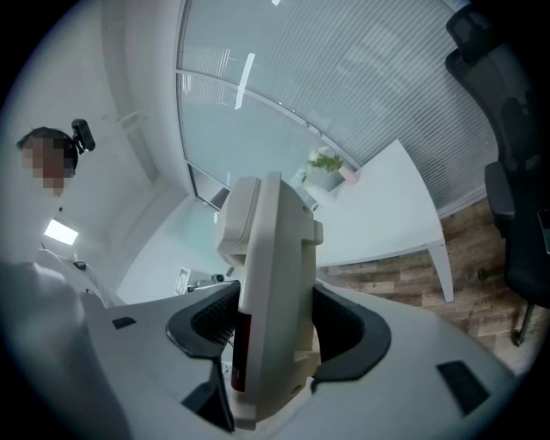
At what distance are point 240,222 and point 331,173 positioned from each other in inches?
34.57

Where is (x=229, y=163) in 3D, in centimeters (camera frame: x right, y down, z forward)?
(-44.9, -54.6, 117.2)

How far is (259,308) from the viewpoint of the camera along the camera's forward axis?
71 mm

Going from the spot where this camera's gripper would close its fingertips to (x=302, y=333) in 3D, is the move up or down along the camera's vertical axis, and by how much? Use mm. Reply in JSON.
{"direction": "down", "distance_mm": 40}

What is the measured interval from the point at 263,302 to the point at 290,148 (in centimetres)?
92.2

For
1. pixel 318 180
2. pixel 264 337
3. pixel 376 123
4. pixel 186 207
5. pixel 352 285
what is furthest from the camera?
pixel 186 207

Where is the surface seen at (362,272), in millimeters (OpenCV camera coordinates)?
(834, 511, 1053)

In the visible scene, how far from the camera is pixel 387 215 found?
0.345 m

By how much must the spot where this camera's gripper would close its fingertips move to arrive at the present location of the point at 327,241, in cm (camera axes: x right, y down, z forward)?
(25.8, 5.0, 48.0)

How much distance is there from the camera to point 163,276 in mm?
1536

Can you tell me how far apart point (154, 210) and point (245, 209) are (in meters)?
2.725

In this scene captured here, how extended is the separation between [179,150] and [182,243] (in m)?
1.389

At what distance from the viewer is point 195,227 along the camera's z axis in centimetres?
199.8

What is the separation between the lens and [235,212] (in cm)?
9.8

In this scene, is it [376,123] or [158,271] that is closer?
[376,123]

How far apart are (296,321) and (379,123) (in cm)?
86.5

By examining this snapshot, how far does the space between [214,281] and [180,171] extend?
213.3cm

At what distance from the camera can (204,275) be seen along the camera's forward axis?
23.3 centimetres

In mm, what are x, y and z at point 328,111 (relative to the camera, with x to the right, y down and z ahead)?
(289, -583, 549)

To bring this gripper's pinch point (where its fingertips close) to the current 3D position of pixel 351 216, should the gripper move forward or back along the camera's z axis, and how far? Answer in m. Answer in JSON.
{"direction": "forward", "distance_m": 0.415}

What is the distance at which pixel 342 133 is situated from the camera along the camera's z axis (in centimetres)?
60.7

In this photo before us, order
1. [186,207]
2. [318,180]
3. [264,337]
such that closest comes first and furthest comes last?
1. [264,337]
2. [318,180]
3. [186,207]

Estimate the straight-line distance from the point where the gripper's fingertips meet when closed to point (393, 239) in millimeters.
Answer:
378

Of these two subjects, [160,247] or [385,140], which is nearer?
[385,140]

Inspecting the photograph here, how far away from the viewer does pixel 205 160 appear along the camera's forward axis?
50.20 inches

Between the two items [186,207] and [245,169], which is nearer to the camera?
[245,169]

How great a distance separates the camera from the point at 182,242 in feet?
5.990
